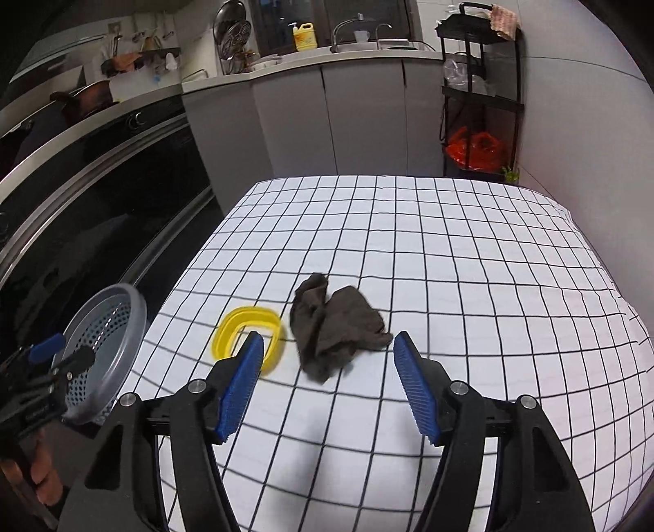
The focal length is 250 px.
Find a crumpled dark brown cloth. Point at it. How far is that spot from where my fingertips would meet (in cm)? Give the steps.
Where the fingertips would meet: at (330, 348), depth ≈ 12.9 cm
Crumpled dark brown cloth: at (335, 332), depth ≈ 20.6 cm
Ahead = object depth - fingertip depth = 20.6 - 12.9 = 7.7 cm
Right of the fingertips ≈ 0.5 cm
Down from the fingertips ≈ 0.7 cm
Distance = √(ahead² + right² + down²) = √(7.7² + 0.5² + 0.7²) = 7.7 cm
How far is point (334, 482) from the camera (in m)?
0.145
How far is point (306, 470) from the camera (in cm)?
15.5
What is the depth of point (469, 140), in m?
0.631
